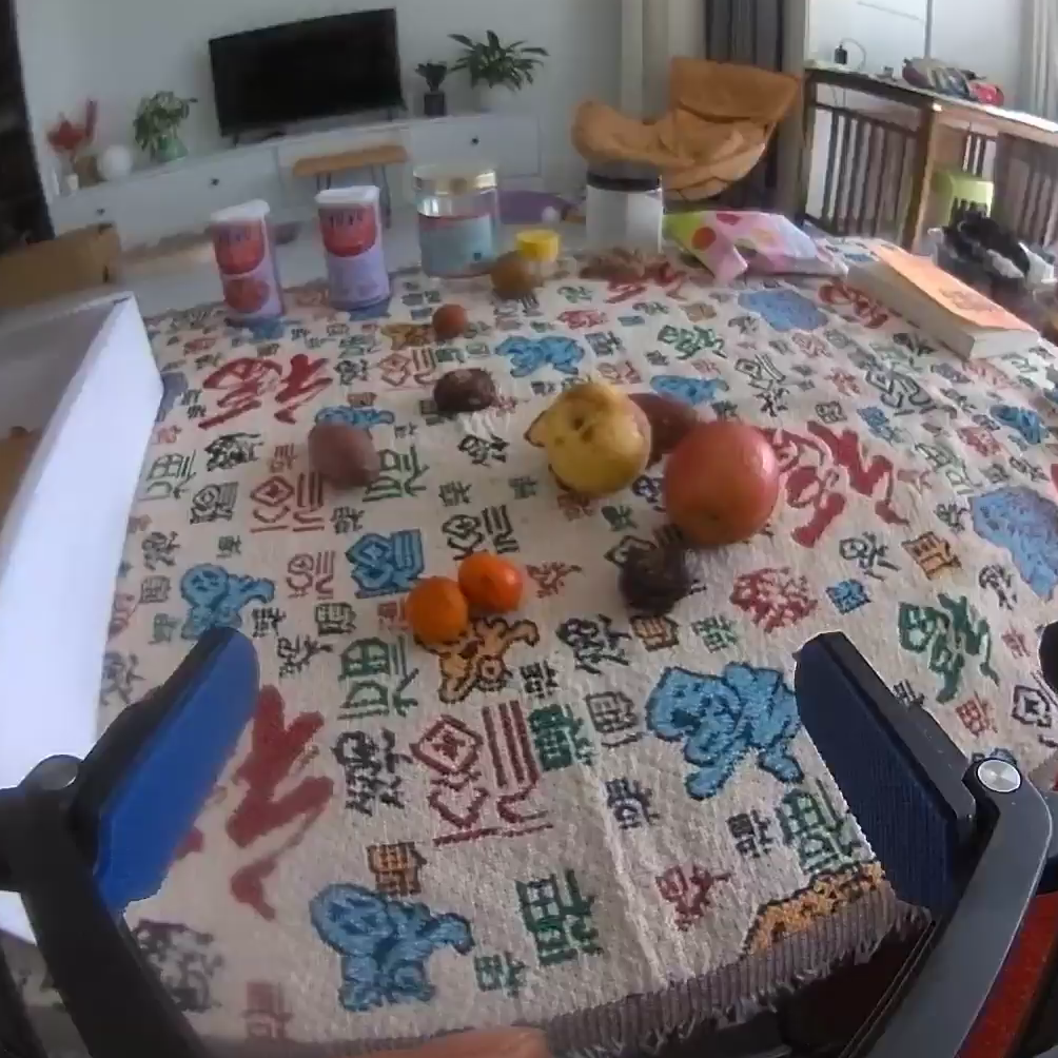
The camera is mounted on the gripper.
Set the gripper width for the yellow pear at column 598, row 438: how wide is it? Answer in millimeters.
67 millimeters
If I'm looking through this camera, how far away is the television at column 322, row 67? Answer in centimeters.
245.1 centimeters
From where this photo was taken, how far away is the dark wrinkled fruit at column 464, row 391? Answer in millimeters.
469 millimeters
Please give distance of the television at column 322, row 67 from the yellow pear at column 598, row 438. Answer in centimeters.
284.5 centimeters
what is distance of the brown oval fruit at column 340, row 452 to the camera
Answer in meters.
0.393 meters
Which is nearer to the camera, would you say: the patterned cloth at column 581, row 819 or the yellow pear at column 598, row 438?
The patterned cloth
